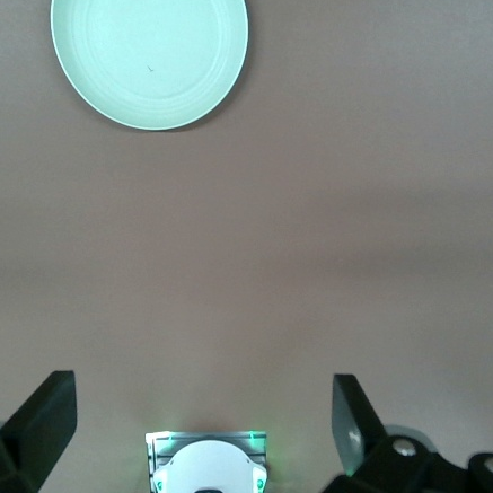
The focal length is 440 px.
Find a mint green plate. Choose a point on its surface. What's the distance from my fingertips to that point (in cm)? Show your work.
Where the fingertips would meet: at (208, 382), depth ≈ 16.4 cm
Mint green plate: at (150, 24), depth ≈ 51.8 cm
Ahead = object depth - fingertip depth = 51.8 - 16.4 = 35.4 cm
Right of the fingertips ≈ -9.3 cm
Down from the fingertips ≈ -29.8 cm
Total distance = √(ahead² + right² + down²) = √(35.4² + (-9.3)² + (-29.8)²) = 47.2 cm
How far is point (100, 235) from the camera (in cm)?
60.2
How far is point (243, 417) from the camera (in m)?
0.704
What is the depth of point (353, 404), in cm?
12.5
